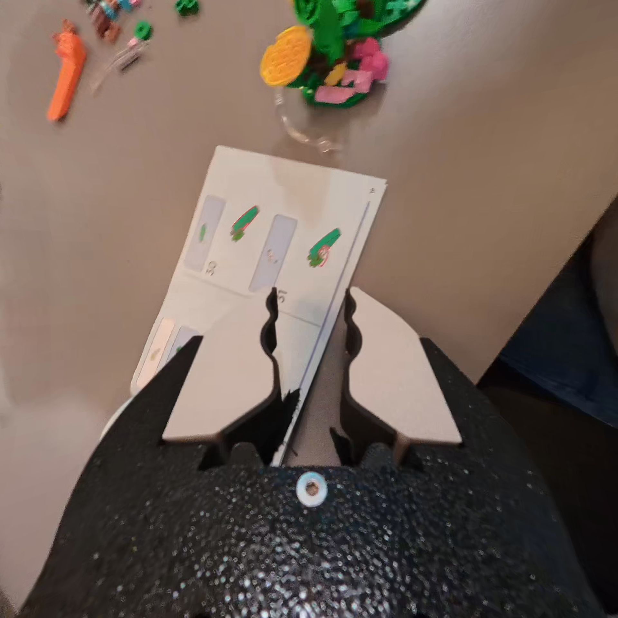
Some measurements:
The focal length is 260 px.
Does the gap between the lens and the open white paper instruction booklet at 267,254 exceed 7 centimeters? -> Yes
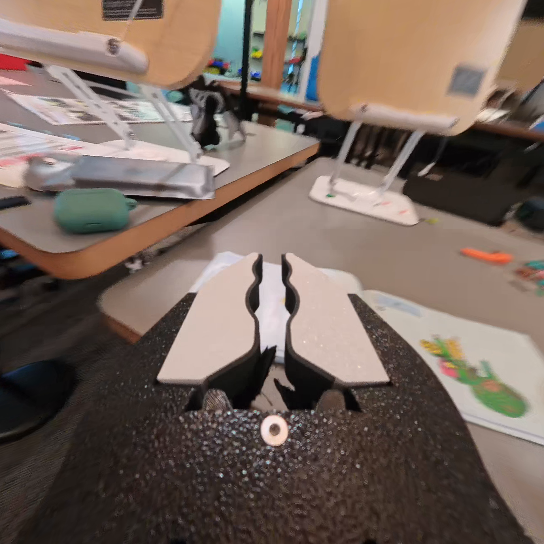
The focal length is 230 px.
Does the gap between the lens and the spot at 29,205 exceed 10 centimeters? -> Yes
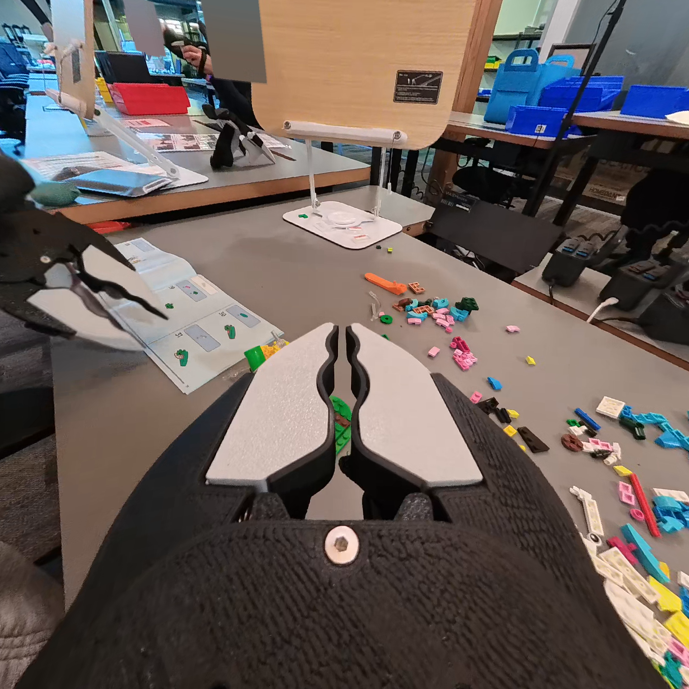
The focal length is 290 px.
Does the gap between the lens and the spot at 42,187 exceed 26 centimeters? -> Yes
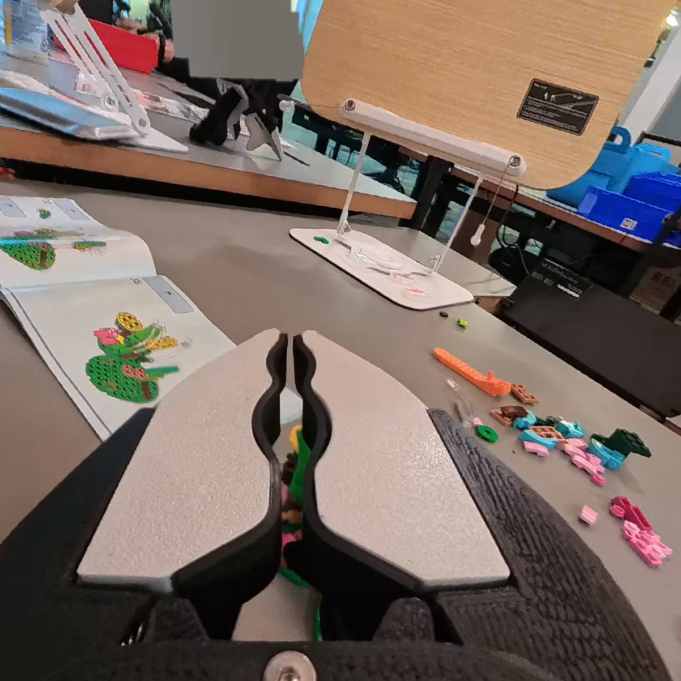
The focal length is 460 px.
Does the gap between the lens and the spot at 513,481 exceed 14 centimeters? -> No
